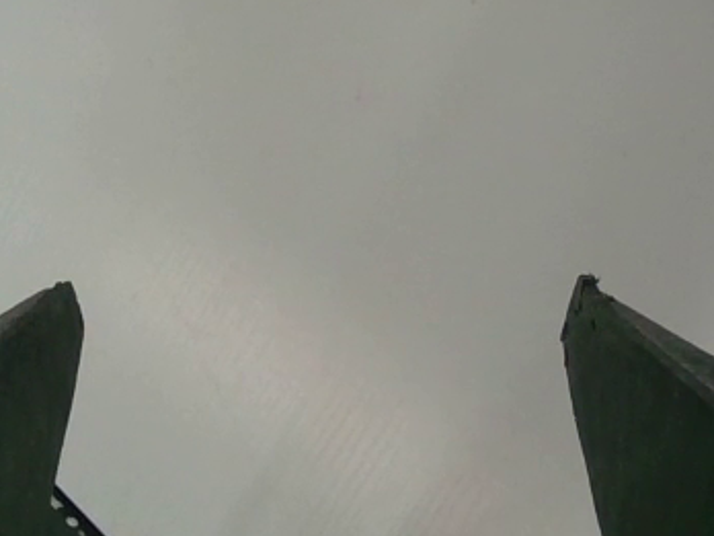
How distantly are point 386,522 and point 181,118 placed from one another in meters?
0.191

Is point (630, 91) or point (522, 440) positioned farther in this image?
point (522, 440)

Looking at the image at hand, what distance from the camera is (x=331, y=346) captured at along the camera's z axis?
36.2 cm

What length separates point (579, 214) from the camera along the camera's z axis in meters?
0.320

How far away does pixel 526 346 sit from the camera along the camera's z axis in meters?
0.330

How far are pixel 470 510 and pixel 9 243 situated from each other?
25.3cm

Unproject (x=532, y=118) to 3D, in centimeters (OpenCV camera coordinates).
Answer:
(6.4, -5.5, 32.5)

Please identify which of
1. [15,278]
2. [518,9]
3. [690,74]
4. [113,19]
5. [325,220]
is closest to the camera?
[690,74]

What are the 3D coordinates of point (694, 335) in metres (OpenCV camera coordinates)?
(0.115, 0.023, 0.307)

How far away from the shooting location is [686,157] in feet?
1.001

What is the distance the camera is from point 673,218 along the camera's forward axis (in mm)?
308

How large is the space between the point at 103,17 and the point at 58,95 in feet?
0.144

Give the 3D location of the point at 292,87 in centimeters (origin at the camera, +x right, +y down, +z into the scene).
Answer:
(-2.7, -7.5, 36.4)

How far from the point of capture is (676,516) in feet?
0.347

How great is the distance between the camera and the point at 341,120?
356 mm

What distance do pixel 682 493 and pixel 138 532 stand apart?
0.342 m

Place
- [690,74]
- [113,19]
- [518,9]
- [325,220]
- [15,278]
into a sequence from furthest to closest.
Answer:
[15,278]
[113,19]
[325,220]
[518,9]
[690,74]

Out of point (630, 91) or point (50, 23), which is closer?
point (630, 91)

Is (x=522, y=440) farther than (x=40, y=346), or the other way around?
(x=522, y=440)

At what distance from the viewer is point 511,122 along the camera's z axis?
0.329 m

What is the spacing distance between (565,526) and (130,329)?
203mm

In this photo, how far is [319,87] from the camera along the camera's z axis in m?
0.359

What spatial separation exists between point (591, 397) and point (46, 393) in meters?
0.082
